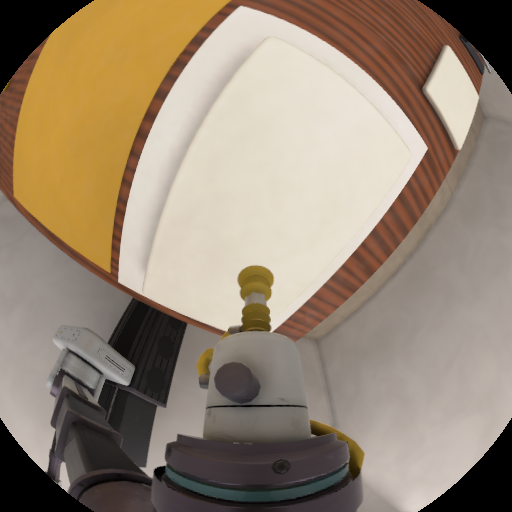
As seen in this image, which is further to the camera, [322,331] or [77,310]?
[322,331]

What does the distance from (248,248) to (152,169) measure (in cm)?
19.2

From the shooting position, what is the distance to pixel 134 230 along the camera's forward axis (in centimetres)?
28.0

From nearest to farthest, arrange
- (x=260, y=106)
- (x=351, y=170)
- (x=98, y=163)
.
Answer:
(x=260, y=106)
(x=351, y=170)
(x=98, y=163)

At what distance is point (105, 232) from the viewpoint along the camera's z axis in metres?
0.28

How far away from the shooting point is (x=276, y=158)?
178mm

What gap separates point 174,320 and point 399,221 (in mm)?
922

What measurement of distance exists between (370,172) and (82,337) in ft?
2.50

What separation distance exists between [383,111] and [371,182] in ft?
0.46

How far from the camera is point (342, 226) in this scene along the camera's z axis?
222 millimetres

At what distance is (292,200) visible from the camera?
8.06 inches

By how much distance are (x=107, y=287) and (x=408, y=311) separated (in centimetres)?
225.2

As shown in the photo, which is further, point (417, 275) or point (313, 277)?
point (417, 275)

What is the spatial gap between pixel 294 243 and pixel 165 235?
175mm

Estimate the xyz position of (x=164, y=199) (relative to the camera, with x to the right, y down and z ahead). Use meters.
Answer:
(-0.144, -0.089, 0.253)

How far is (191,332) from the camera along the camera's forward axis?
3.816ft

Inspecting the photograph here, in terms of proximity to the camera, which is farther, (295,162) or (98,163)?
(98,163)

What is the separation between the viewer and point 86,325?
0.71 meters

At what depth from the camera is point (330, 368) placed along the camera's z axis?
142.7 centimetres

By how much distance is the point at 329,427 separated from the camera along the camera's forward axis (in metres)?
0.04

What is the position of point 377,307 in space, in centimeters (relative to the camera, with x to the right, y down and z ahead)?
(107.3, 45.5, 132.0)

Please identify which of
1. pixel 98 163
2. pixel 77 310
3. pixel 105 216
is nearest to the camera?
pixel 98 163

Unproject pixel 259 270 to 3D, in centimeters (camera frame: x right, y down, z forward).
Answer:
(0.2, 0.9, 11.6)
